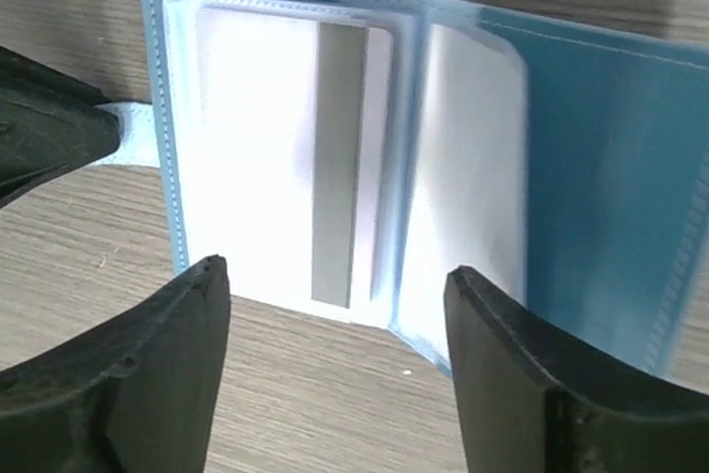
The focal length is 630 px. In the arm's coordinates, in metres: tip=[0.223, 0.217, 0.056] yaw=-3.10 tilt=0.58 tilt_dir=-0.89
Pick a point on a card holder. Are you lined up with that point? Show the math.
Card holder: at (411, 133)
Going straight down, the gripper lands at: (380, 223)
Error right in the image ~ 0.007 m
Error up in the image ~ 0.028 m
Image right, in the arm's axes = (cos(yaw), sin(yaw)) = (cos(-3.10), sin(-3.10)) = (-0.999, -0.042)
Image up, in the arm's axes = (-sin(yaw), cos(yaw)) = (0.042, -0.999)
Move = error right * image right + error up * image up = 0.007 * (-0.999, -0.042) + 0.028 * (0.042, -0.999) = (-0.006, -0.028) m
Goal = tip + move = (0.223, 0.217) + (-0.006, -0.028) = (0.217, 0.189) m
Length of the move = sqrt((-0.006)**2 + (-0.028)**2) = 0.029 m
Lined up (within 0.02 m)? 0.029 >= 0.02, so no
